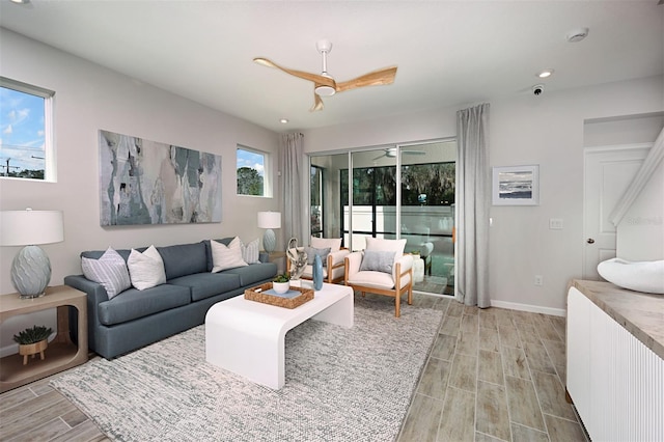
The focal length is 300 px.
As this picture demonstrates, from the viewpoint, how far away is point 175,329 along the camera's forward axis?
9.71 ft

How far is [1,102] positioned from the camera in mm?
2562

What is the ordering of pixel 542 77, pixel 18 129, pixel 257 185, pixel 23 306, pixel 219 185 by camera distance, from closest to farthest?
pixel 23 306 → pixel 18 129 → pixel 542 77 → pixel 219 185 → pixel 257 185

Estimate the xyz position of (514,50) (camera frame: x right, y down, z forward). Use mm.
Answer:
(1689, -1583, 2756)

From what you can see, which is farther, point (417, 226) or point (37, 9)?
point (417, 226)

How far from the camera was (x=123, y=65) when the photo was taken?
308cm

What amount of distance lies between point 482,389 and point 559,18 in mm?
2857

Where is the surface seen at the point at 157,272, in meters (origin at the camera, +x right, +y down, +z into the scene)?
(-1.80, 0.53, 3.05)

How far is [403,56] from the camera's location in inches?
114

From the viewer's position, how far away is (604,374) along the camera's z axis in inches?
54.8

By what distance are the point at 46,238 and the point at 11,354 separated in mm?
1147

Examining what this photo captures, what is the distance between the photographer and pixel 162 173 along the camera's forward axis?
12.1ft

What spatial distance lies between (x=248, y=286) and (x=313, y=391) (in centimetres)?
208

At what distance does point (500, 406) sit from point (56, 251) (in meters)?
3.91

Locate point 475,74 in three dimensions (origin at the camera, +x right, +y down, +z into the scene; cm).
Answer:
(157, -160, 324)

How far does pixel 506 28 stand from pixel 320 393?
10.4 ft

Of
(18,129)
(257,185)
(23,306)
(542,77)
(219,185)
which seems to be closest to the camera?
(23,306)

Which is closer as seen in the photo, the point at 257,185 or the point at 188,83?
the point at 188,83

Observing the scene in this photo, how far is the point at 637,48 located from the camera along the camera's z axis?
272 cm

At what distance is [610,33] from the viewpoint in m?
2.50

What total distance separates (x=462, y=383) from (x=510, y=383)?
0.36 meters

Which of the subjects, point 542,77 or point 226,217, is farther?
point 226,217

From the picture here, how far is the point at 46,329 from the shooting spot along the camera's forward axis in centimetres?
246
